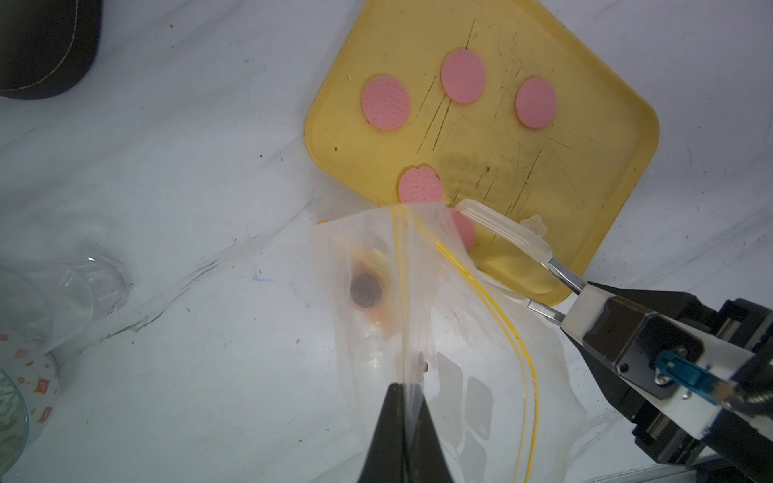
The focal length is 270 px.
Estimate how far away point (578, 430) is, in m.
0.334
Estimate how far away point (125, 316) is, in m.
0.234
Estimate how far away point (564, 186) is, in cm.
27.7
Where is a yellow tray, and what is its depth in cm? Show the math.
Position in the image: (581, 159)
Opposite edges: (344, 43), (629, 193)
Size in pixels = sqrt((629 - 344)^2 + (193 - 43)^2) = 322 px
Actual size: about 31.2 cm
Distance = focal length * actual size / size in pixels = 270 * 31.2 / 322 = 26.2 cm
